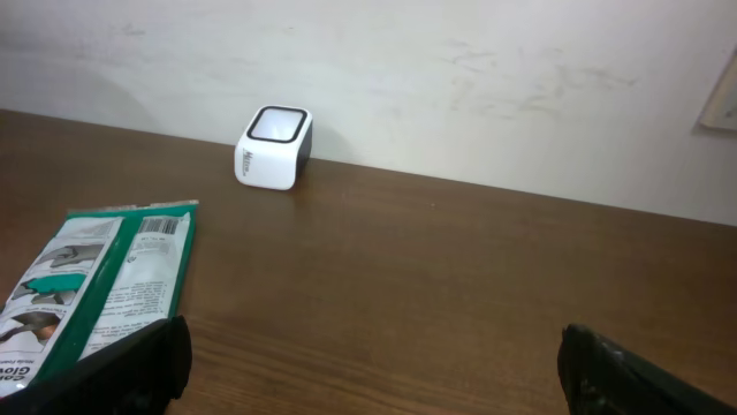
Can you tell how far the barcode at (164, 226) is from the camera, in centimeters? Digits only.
40.2
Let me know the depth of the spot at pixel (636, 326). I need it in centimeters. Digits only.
35.9
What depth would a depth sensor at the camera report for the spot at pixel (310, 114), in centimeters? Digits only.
58.2
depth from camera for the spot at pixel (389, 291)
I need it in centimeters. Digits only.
37.2
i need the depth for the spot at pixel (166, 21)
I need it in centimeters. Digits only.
60.8
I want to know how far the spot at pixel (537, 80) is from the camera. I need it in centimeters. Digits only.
52.5
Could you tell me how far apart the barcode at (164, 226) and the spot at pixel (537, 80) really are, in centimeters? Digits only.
51.7
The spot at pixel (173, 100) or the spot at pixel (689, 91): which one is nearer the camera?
spot at pixel (689, 91)
